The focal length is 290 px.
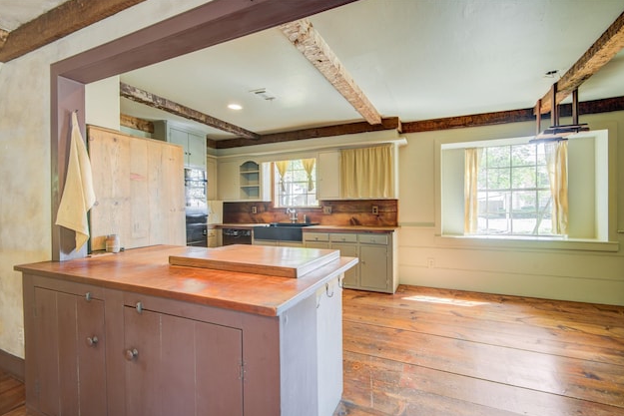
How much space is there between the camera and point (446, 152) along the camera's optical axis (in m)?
4.51

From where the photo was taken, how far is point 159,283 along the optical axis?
4.17ft

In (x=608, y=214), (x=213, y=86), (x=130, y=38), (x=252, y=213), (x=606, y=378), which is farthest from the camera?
(x=252, y=213)

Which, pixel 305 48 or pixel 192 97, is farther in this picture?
pixel 192 97

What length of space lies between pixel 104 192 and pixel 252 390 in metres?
1.91

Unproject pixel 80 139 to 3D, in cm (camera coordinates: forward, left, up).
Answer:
(187, 150, 45)

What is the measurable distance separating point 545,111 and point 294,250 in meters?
3.58

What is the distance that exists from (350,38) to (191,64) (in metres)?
1.35

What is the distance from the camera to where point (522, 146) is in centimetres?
414

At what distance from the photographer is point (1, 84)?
217cm

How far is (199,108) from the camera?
3.61 meters

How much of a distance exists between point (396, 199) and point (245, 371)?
372cm

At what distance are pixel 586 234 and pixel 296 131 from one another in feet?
14.3

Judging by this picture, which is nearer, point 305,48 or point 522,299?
point 305,48

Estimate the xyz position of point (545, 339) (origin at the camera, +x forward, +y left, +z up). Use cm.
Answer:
(260, -213, -120)

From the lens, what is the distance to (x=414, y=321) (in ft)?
9.93

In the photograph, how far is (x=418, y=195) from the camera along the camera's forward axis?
4.35 m

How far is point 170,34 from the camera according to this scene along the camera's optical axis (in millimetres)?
1417

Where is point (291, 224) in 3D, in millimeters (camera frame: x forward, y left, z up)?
(4937, 362, -292)

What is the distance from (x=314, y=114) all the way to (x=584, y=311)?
13.1 ft

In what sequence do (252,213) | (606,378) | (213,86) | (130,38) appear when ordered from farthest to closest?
(252,213)
(213,86)
(606,378)
(130,38)

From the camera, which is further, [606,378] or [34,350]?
[606,378]

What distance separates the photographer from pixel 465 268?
13.3ft
